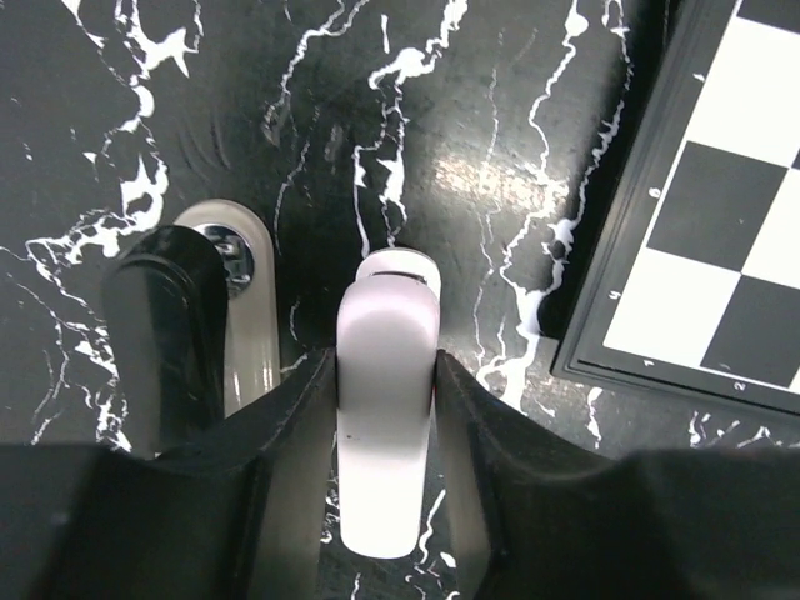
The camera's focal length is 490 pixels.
The straight-line distance between the gripper tips and the stapler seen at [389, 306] is 27mm.
